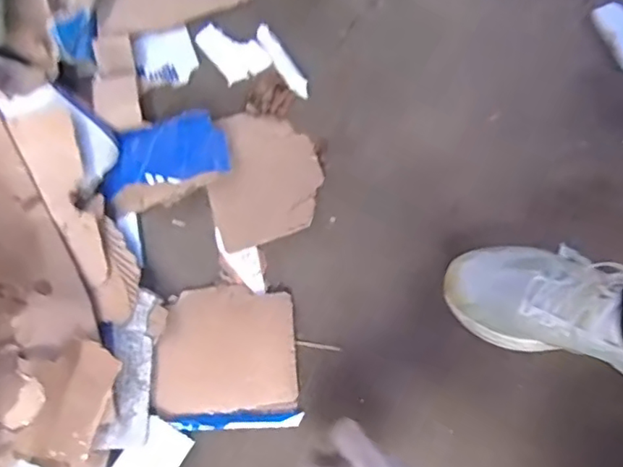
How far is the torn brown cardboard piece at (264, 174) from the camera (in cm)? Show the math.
Edge pixels: (241, 113), (241, 249)
Actual span ≈ 15.9 cm
Apparent span = 249 - 113 = 136 px
Focal length ≈ 570 px
Distance = focal length × actual span / apparent span = 570 × 15.9 / 136 = 66.6 cm
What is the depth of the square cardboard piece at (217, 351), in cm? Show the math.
Edge pixels: (155, 350), (296, 350)
Actual span ≈ 15.3 cm
Apparent span = 296 - 155 = 141 px
Distance = focal length × actual span / apparent span = 570 × 15.3 / 141 = 61.9 cm
